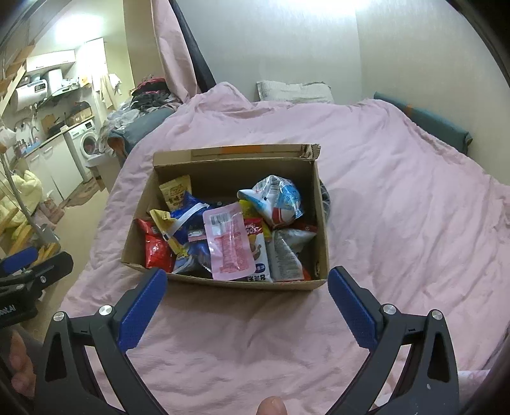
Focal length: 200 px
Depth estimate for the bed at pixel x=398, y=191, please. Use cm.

The range from the camera to the bed at pixel x=398, y=191 is 40.2 centimetres.

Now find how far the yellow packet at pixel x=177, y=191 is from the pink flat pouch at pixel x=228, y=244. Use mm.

The distance of the pink flat pouch at pixel x=228, y=244 from the yellow packet at pixel x=177, y=191 is about 149 millimetres.

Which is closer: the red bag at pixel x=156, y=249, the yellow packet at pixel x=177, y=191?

Between the red bag at pixel x=156, y=249 and the yellow packet at pixel x=177, y=191, the one closer to the camera is the red bag.

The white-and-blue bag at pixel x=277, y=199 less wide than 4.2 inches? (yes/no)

Yes.

